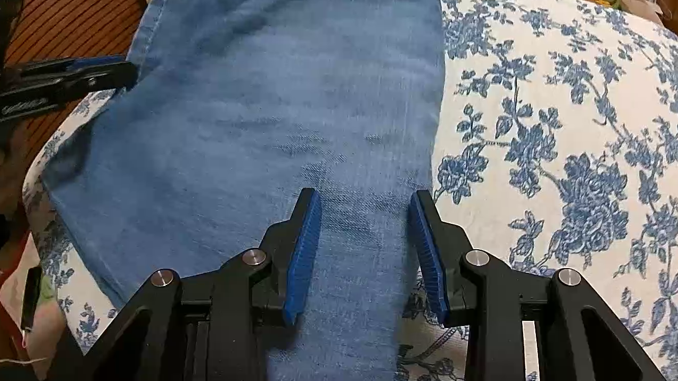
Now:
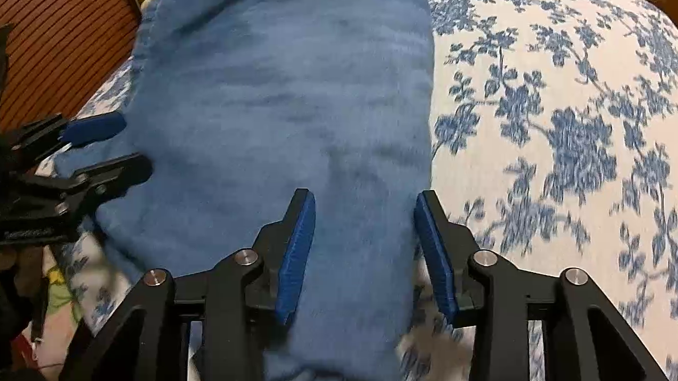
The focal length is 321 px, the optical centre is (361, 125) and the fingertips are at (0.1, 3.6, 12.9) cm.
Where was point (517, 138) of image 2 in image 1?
[527, 188]
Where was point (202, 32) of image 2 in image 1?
[202, 36]
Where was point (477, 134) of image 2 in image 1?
[484, 181]
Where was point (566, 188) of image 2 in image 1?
[573, 248]
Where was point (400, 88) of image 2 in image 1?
[405, 122]
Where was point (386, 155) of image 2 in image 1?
[382, 209]
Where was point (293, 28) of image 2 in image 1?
[298, 39]
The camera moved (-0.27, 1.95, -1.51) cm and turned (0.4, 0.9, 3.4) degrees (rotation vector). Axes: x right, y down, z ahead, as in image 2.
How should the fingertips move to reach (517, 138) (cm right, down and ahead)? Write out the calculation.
In image 1: (527, 188)
Lens distortion: too large to triangulate
Depth ~ 15.4 cm
Right of the camera ~ 8.2 cm
Down from the camera ~ 0.7 cm
From the fingertips = (right, down, depth) - fingertips = (8.2, 0.7, 15.4) - (0.1, 3.6, 12.9) = (8.1, -2.9, 2.5) cm
Would closing now pinch that exact spot? no
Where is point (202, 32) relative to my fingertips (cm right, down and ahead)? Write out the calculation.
In image 1: (202, 36)
Lens distortion: too large to triangulate
Depth ~ 22.2 cm
Right of the camera ~ -12.4 cm
Down from the camera ~ -7.3 cm
From the fingertips = (right, down, depth) - fingertips = (-12.4, -7.3, 22.2) - (0.1, 3.6, 12.9) = (-12.5, -10.9, 9.3) cm
Would closing now pinch that exact spot? no
